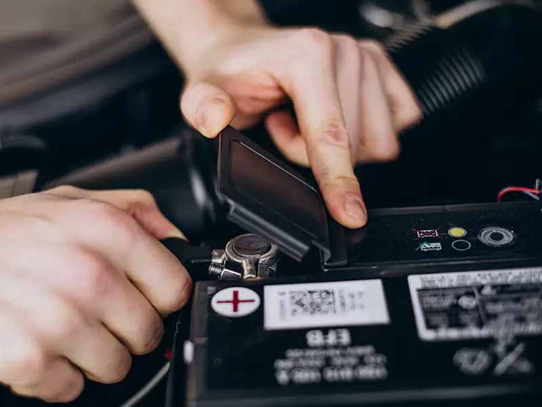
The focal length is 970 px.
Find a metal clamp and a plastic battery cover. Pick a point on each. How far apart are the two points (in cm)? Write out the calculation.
Metal clamp: pixel (244, 259), depth ≈ 47.9 cm
Plastic battery cover: pixel (275, 201), depth ≈ 46.2 cm
Gap in the image plane ≈ 3.3 cm
Depth gap = 47.9 − 46.2 = 1.7 cm
Distance = √(gap in the image plane² + depth gap²) = √(3.3² + 1.7²) = 3.7 cm
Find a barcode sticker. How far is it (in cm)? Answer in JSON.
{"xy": [324, 304], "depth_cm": 45.1}
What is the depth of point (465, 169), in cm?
64.3
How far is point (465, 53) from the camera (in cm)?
62.5
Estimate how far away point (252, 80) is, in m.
0.62
